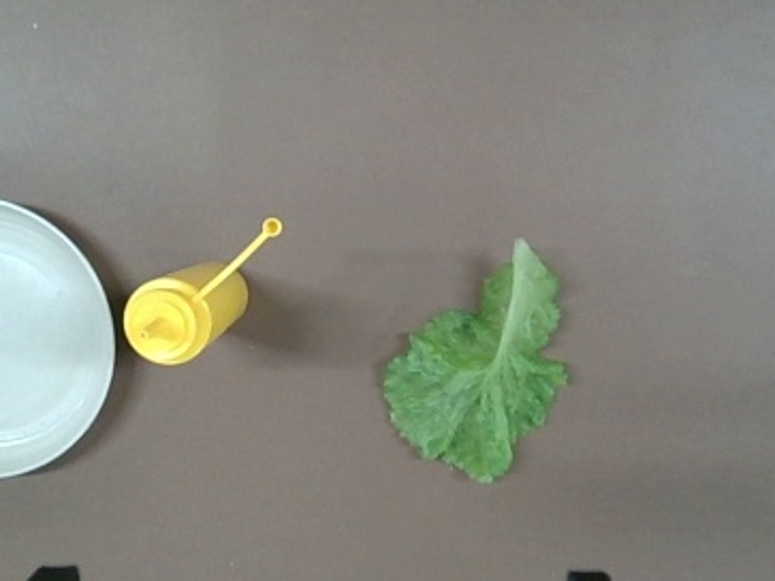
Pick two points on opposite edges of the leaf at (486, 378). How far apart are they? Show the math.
Real size ~ 13.7 cm
Opposite edges: (413, 445), (558, 313)
Size in pixels = sqrt((558 - 413)**2 + (445 - 313)**2) = 196 px
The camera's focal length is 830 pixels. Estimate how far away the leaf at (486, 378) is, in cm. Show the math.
Distance from the camera = focal length * real size / size in pixels = 830 * 13.7 / 196 = 58.0 cm
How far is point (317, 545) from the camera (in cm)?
60.5
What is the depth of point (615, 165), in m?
0.57
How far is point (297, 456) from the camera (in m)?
0.60
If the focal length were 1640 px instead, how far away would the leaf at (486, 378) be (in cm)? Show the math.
Distance from the camera = focal length * real size / size in pixels = 1640 * 13.7 / 196 = 114.6 cm
